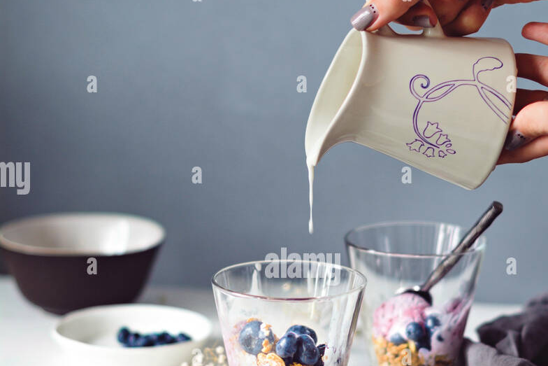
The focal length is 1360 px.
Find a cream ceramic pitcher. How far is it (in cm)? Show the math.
Location: (418, 99)
Edges: (319, 89), (511, 109)
Apparent size = √((511 − 319)² + (109 − 89)²) = 193 px
Real size ≈ 10.9 cm
Distance from the camera = focal length × real size / apparent size = 1360 × 10.9 / 193 = 76.8 cm
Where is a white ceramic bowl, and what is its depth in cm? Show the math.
Location: (129, 360)
Edges: (57, 341), (209, 334)
Apparent size = √((209 − 57)² + (341 − 334)²) = 152 px
Real size ≈ 10.6 cm
Distance from the camera = focal length × real size / apparent size = 1360 × 10.6 / 152 = 94.8 cm
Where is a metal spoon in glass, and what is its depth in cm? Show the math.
Location: (457, 252)
Edges: (417, 294), (500, 204)
Apparent size = √((500 − 417)² + (294 − 204)²) = 122 px
Real size ≈ 7.6 cm
Distance from the camera = focal length × real size / apparent size = 1360 × 7.6 / 122 = 84.7 cm
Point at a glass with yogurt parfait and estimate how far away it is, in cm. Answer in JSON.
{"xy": [286, 354], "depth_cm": 73.2}
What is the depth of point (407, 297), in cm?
83.2
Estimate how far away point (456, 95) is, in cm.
75.8
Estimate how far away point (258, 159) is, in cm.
114.0
